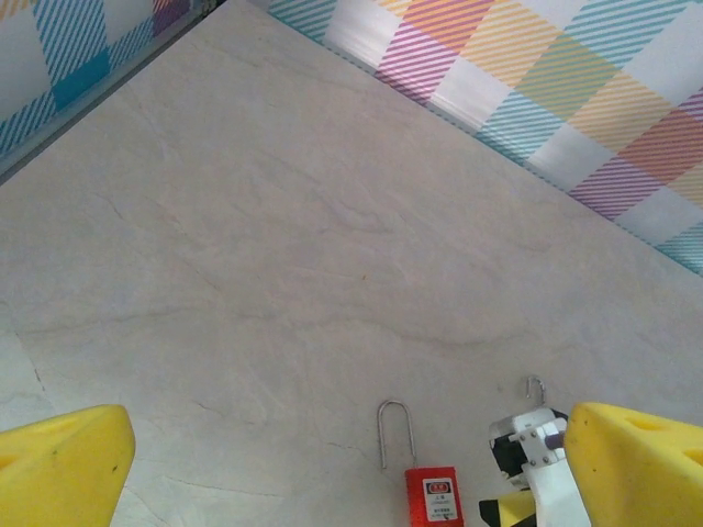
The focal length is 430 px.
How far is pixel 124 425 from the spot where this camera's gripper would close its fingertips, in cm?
4.8

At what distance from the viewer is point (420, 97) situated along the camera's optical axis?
63.0cm

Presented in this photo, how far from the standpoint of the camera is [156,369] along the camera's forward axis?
1.097 ft

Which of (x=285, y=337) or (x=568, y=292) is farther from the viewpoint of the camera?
(x=568, y=292)

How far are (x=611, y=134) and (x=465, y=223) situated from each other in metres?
0.250

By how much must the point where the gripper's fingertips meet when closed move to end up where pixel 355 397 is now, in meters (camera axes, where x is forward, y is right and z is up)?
(0.288, 0.008, -0.082)

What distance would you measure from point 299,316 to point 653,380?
45.3 centimetres

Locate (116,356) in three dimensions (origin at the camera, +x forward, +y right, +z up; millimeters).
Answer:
(328, -175, -70)

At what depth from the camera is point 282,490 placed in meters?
0.327

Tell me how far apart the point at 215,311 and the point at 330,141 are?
10.13 inches

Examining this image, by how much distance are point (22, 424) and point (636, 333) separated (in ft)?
2.158

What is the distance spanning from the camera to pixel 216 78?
1.643 feet

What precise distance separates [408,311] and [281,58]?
0.366 meters

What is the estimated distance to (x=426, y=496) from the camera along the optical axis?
0.342 metres

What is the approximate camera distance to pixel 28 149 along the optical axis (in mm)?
412

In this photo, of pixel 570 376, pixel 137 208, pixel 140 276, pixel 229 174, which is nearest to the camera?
pixel 140 276

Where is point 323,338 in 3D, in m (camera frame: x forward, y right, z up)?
(0.397, -0.020, -0.068)

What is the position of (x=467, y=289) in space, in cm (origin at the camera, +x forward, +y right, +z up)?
(48.8, 13.8, -2.7)

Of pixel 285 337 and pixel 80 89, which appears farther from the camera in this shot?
pixel 80 89

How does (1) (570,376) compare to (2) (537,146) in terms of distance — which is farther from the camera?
(2) (537,146)

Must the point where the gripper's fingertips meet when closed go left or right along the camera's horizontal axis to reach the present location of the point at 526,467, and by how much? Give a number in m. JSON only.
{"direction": "right", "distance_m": 0.106}

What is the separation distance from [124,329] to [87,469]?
0.291 metres

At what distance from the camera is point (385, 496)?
0.351 meters

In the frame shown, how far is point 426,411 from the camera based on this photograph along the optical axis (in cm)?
40.0

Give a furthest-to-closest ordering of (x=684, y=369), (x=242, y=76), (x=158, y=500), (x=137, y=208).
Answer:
(x=684, y=369) → (x=242, y=76) → (x=137, y=208) → (x=158, y=500)

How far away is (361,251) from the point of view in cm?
45.9

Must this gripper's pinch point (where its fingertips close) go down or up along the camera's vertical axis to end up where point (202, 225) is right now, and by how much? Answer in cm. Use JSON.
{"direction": "up", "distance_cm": 7.2}
